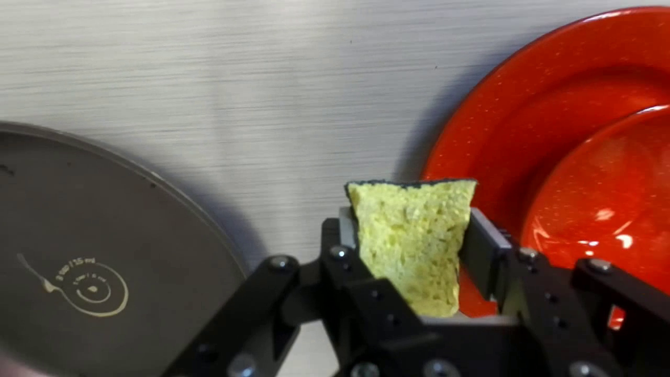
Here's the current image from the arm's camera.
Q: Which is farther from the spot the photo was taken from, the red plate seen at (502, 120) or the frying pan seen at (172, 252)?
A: The frying pan.
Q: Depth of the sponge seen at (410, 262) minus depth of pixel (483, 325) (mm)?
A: ~62 mm.
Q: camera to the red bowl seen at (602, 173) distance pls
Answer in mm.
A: ~278 mm.
